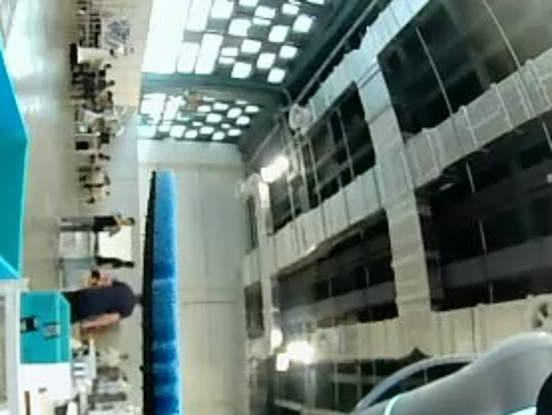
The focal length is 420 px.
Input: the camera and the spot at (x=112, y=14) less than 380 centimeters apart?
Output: nope
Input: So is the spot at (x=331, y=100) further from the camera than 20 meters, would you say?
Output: nope
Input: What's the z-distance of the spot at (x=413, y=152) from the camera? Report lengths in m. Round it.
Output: roughly 5.46 meters
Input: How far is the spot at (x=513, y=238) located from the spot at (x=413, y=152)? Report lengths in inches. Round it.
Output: roughly 69 inches
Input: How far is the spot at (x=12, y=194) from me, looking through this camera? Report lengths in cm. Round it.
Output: roughly 69 centimeters
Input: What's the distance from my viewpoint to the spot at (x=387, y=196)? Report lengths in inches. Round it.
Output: roughly 228 inches
